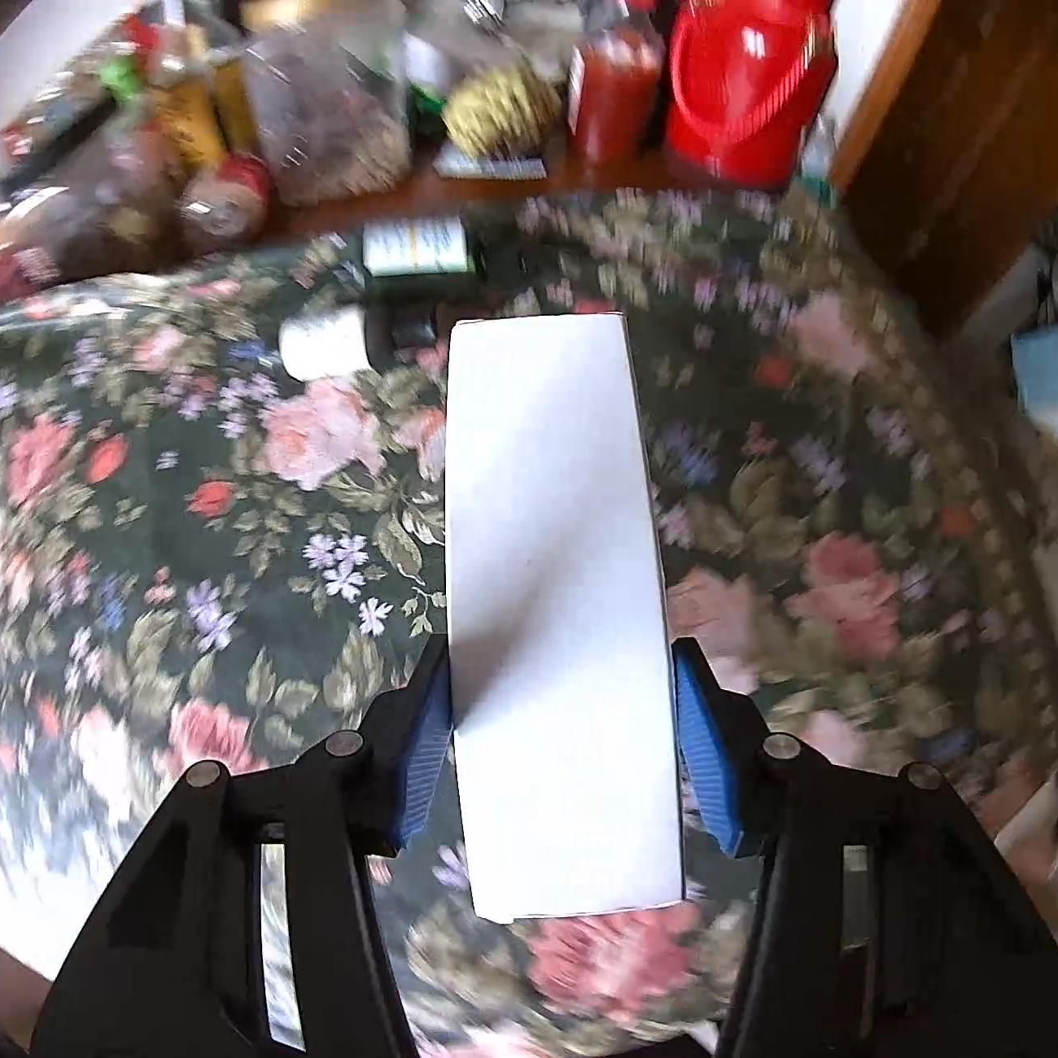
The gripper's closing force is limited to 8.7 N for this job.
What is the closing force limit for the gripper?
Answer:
8.7 N
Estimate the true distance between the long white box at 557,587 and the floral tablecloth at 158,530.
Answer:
7.2 inches.
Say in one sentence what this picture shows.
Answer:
A black gripper with blue pads is closed around a long white box above a table covered with a dark floral cloth, with assorted items at the back.
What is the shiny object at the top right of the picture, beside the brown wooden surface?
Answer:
A red plastic container with a handle
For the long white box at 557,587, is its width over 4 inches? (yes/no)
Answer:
No.
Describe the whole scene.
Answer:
A table is covered with a dark green cloth printed with pink roses and small purple flowers. A gripper reaches in from the bottom with a plain white box between its jaws. Bottles, bags, a can and a red container are crowded along the far edge, and parts of the view are blurred.
